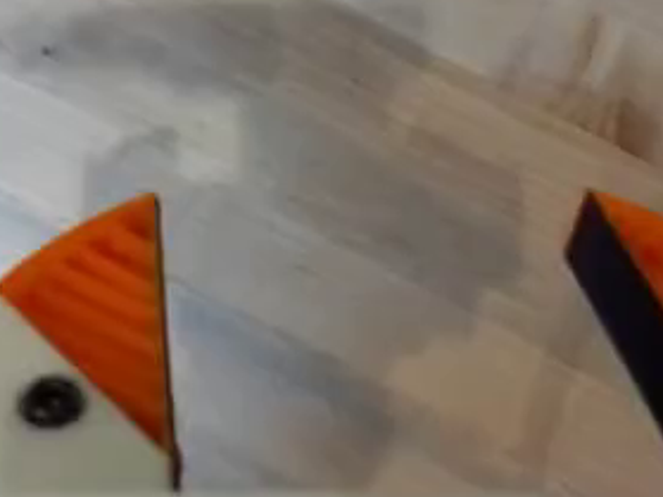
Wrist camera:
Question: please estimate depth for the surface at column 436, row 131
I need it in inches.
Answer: 15.2 in.

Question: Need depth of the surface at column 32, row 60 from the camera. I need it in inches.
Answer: It's about 14.0 in away.

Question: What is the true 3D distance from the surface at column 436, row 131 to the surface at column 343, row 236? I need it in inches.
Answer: About 2.4 in.

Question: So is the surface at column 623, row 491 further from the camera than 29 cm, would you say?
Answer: yes

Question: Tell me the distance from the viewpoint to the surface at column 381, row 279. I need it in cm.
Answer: 39.4 cm, roughly.

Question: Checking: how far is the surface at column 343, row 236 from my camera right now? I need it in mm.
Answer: About 389 mm.

